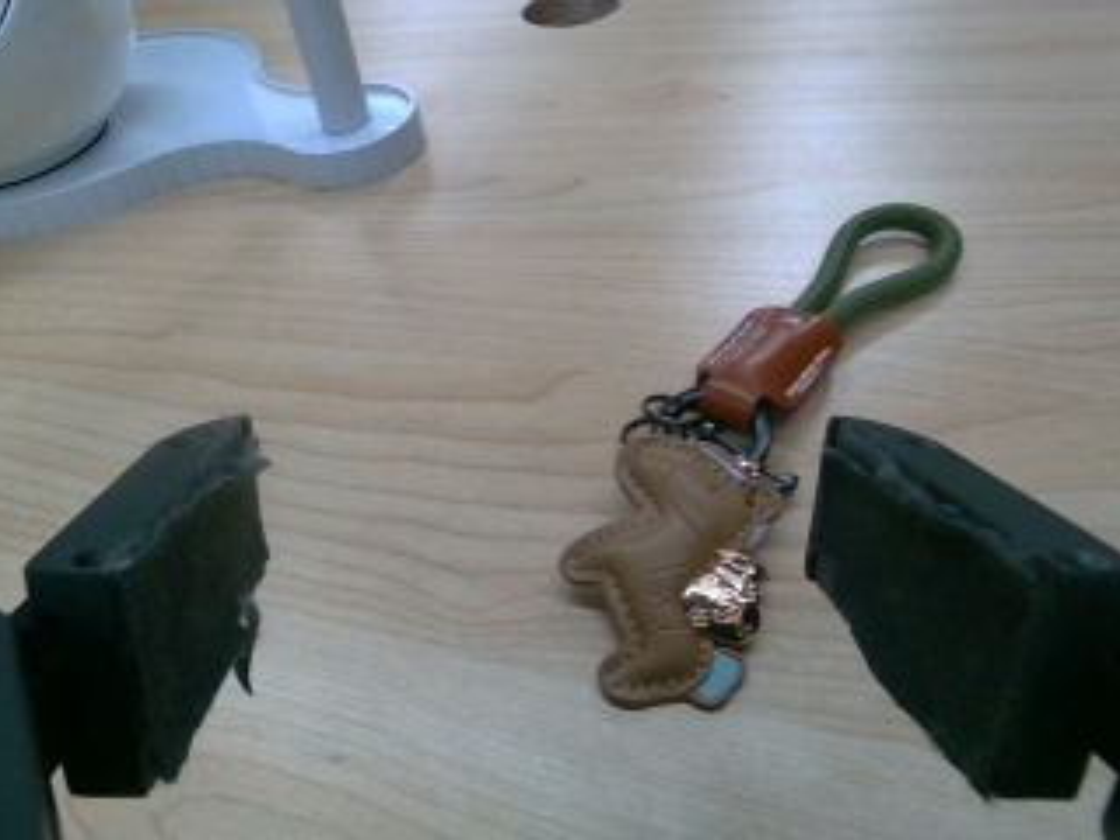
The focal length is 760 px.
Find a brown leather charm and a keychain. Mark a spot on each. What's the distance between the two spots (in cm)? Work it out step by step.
Brown leather charm: at (705, 498), depth ≈ 15.8 cm
Keychain: at (670, 568), depth ≈ 15.1 cm
Difference in the image plane ≈ 1.6 cm
Depth difference = 15.8 − 15.1 = 0.7 cm
Distance = √(difference in the image plane² + depth difference²) = √(1.6² + 0.7²) = 1.7 cm
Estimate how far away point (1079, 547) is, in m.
0.06
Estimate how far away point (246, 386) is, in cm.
22.4
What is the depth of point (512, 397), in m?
0.20
